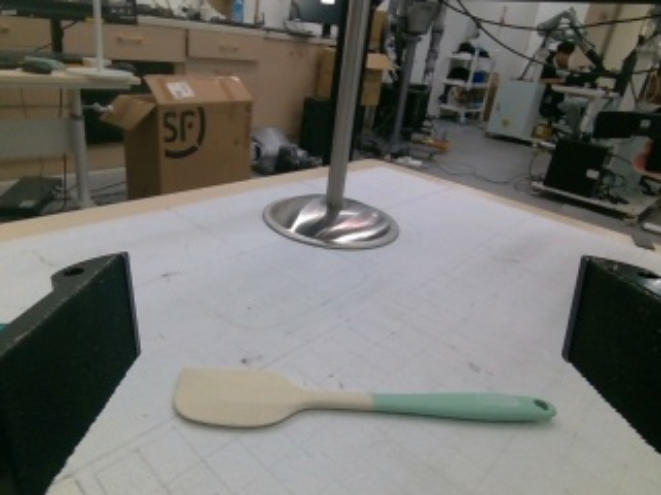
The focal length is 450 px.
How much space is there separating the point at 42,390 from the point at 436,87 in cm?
557.7

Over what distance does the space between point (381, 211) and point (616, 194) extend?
330.4cm

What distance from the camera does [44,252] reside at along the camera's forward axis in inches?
13.90

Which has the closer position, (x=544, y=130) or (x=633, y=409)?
(x=633, y=409)

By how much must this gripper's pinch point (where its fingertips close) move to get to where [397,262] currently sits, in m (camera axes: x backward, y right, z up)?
(-0.314, 0.059, -0.007)

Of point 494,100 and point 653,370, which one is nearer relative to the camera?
point 653,370

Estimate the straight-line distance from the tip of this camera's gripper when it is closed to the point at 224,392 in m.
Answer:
0.16

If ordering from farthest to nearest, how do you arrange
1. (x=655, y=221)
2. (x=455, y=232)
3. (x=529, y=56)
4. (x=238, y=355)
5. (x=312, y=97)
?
(x=529, y=56) → (x=312, y=97) → (x=655, y=221) → (x=455, y=232) → (x=238, y=355)

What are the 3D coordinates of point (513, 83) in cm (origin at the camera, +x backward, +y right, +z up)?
(-522.1, 207.9, 187.6)

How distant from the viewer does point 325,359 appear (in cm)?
28.1

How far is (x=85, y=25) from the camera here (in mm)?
2065

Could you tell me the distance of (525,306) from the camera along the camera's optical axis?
382 millimetres

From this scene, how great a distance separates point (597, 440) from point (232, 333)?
22.0 centimetres

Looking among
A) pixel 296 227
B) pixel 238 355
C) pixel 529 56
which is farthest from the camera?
pixel 529 56

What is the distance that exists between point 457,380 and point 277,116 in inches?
132.89

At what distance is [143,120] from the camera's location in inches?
70.56

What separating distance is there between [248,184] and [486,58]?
5.33 metres

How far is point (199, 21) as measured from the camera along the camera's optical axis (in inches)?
105.26

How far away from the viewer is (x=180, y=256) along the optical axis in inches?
15.00

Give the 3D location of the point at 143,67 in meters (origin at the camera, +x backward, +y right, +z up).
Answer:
(-2.537, -1.087, 1.050)

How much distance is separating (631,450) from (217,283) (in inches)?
11.03

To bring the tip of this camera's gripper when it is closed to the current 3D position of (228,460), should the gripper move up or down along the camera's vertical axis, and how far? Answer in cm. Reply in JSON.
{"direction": "down", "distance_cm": 9.1}

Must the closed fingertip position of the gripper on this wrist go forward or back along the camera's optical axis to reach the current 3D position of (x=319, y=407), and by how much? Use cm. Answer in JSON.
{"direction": "forward", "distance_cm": 12.9}

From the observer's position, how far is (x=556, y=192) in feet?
10.46

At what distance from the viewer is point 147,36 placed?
8.074 feet

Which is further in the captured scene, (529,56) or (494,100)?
(494,100)

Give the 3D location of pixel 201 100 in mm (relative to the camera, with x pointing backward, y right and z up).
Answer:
(-1878, -551, 629)
